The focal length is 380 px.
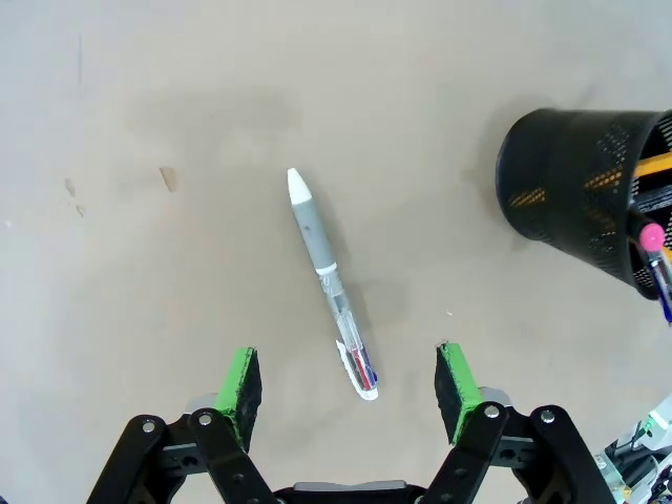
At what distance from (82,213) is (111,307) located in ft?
0.178

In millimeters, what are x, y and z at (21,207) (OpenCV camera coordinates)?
(-176, -28, 160)

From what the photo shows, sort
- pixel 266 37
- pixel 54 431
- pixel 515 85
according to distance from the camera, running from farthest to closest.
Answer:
pixel 54 431, pixel 515 85, pixel 266 37

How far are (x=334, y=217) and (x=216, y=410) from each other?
11.5 cm

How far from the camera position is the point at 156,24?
14.6 cm

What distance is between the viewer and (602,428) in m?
0.295

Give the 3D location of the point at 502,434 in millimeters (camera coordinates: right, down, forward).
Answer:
(46, 48, 89)

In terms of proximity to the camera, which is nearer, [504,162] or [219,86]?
[219,86]

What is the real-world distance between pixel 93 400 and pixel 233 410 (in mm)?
168

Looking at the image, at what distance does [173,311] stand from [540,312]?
0.227 metres

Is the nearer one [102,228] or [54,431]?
[102,228]

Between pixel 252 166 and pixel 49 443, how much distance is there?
26.4 cm

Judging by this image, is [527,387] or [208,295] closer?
[208,295]

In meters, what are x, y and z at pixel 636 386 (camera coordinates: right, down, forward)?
(0.310, 0.133, 0.285)

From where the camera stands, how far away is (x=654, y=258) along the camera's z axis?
93 millimetres

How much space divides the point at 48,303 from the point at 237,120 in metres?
0.155

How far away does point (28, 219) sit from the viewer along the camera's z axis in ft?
0.534

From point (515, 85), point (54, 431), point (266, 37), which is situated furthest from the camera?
point (54, 431)

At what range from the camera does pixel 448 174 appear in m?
0.191

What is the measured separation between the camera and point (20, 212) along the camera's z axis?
161 mm

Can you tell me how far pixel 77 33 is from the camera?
13.8 centimetres

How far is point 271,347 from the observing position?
206mm

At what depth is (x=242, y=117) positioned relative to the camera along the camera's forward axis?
0.168 m
